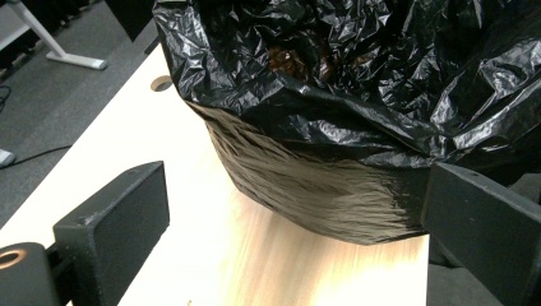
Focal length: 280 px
Depth of the table @ (179, 191) from the viewer, in inches?

17 inches.

Camera distance of pixel (41, 19), in inches?

77 inches.

Camera distance of pixel (79, 120), in inches?

60 inches.

pixel (124, 55) further from lens than pixel (326, 107)
Return a boolean.

True

What's the distance from my viewpoint to pixel (251, 188), in inches?

9 inches.

Kindly provide the distance between pixel (257, 209) and pixel (326, 107). [inches]

12 inches.

